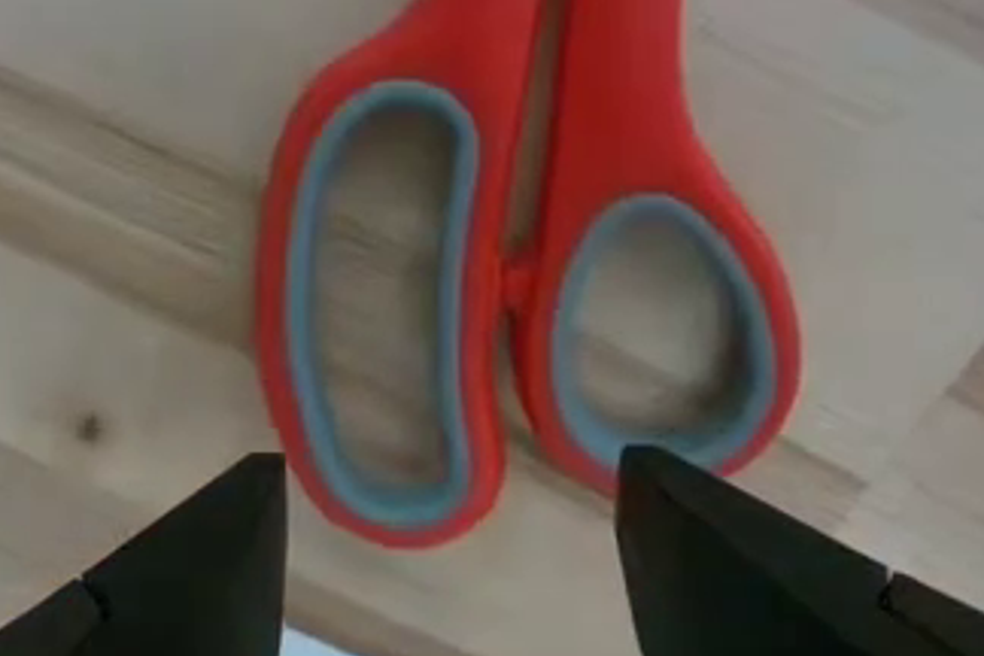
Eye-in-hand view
(1) Distance and direction, both horizontal and vertical, from the gripper's aim to the red scissors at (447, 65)? Reply in plain English.
Solution: 2 millimeters left and 44 millimeters up in the gripper's own frame.
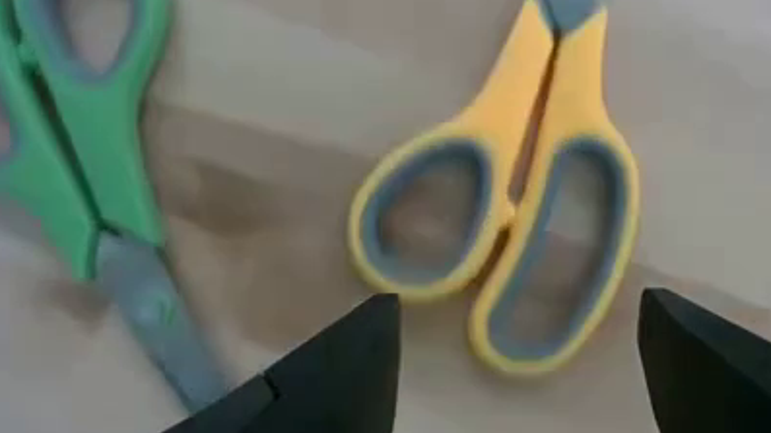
(2) Distance and direction, both horizontal and vertical, from the gripper's aim to the yellow handle at (577, 127)? Reply in plain English.
Solution: 18 millimeters right and 19 millimeters up in the gripper's own frame.
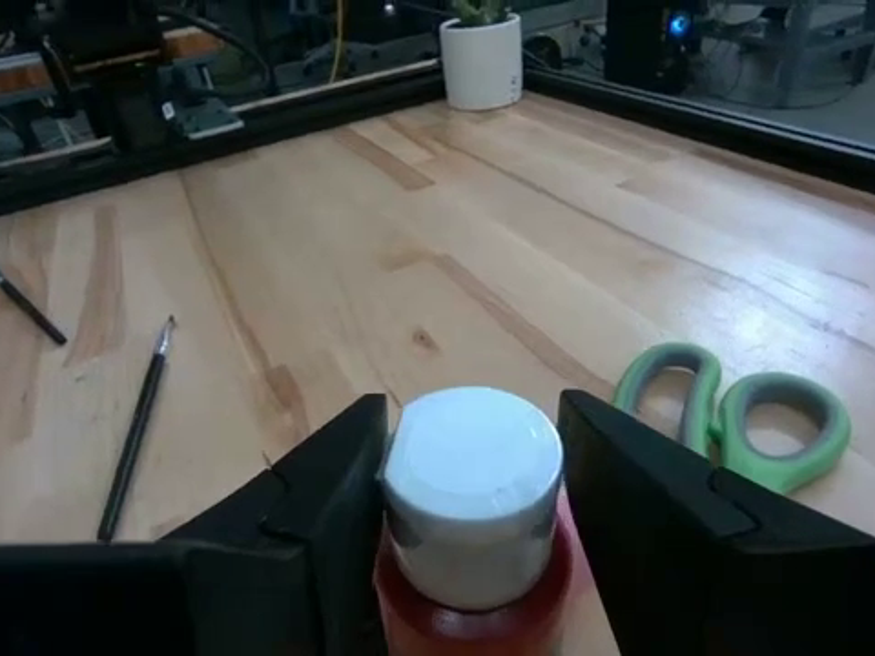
(3) Distance and direction, both horizontal and vertical, from the gripper's aim to the green scissors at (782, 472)? Reply in plain English.
Solution: 98 millimeters right and 50 millimeters down in the gripper's own frame.
